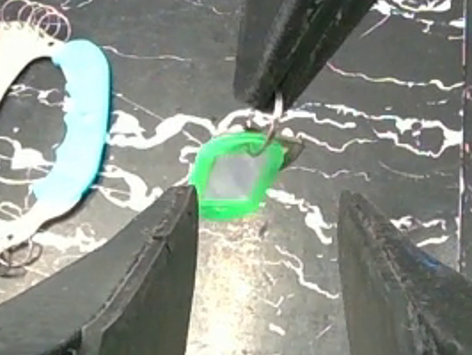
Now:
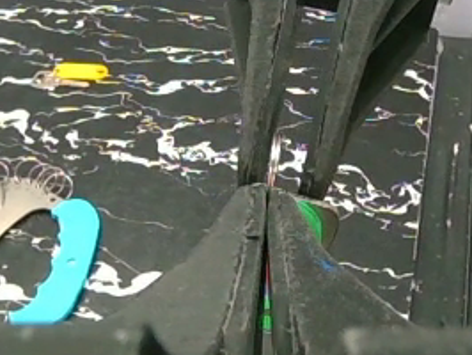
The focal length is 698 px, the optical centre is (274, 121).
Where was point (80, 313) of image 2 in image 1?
[107, 172]
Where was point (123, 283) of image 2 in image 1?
[147, 132]
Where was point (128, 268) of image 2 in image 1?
[150, 115]
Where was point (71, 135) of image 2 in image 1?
out of view
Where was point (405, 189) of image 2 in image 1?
out of view
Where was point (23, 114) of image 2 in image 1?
out of view
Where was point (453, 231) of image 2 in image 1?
out of view
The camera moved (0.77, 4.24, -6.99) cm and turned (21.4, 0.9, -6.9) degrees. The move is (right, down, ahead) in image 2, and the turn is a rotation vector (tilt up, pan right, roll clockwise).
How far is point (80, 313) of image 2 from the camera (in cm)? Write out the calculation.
Match in image 1: (107, 172)
Lens distortion: small
Corrected for the turn = (107, 172) rotated by (-21.4, -0.9, 6.9) degrees = (56, 431)
Shift in y = 431 - 313 = 118 px
Pixels from centre = 431 - 121 = 310 px
Depth = (focal length × move down - pixels from centre × move ahead) / shift = (698 × 4.24 - 310 × (-6.99)) / 118 = (2959.52 - (-2166.9)) / 118 = 5126.42 / 118 = 43.4 cm
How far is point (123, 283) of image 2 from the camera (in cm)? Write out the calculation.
Match in image 1: (147, 132)
Lens distortion: small
Corrected for the turn = (147, 132) rotated by (-21.4, -0.9, 6.9) degrees = (108, 389)
Shift in y = 389 - 283 = 106 px
Pixels from centre = 389 - 121 = 268 px
Depth = (focal length × move down - pixels from centre × move ahead) / shift = (698 × 4.24 - 268 × (-6.99)) / 106 = (2959.52 - (-1873.32)) / 106 = 4832.84 / 106 = 45.6 cm
